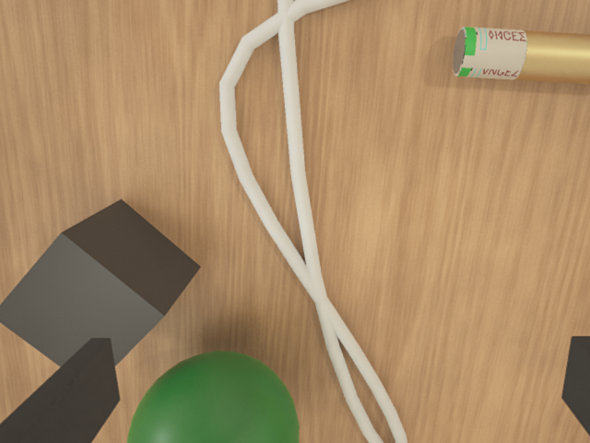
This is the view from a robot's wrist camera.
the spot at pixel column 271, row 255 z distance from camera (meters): 0.220
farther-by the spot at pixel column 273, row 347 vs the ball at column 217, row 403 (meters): 0.053
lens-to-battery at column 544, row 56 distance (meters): 0.166
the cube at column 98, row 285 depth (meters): 0.179
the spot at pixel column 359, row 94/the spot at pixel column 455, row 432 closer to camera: spot at pixel column 359, row 94
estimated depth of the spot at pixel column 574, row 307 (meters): 0.213
